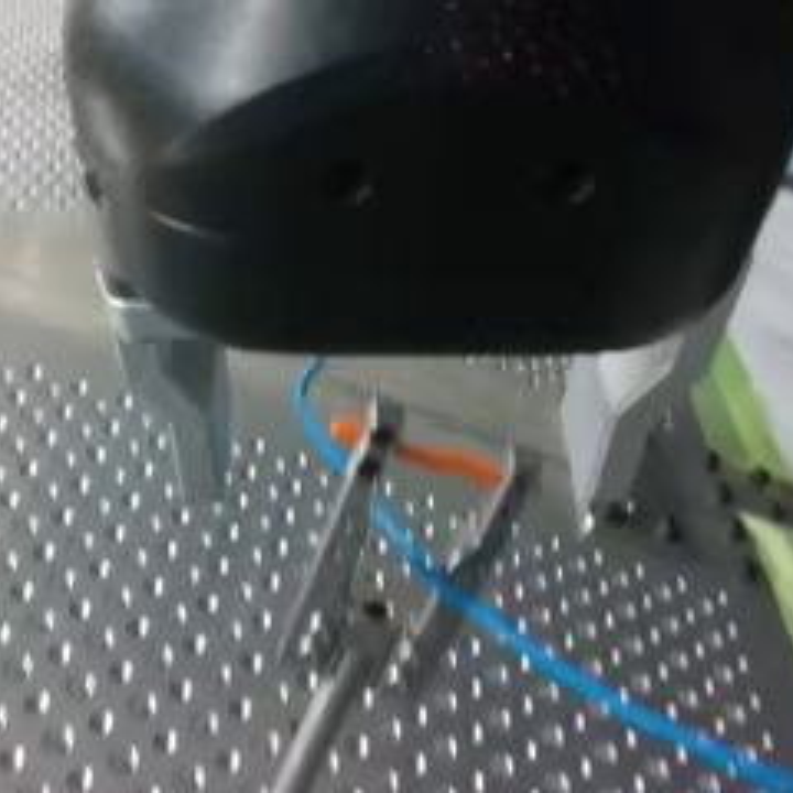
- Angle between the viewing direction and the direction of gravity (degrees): 60
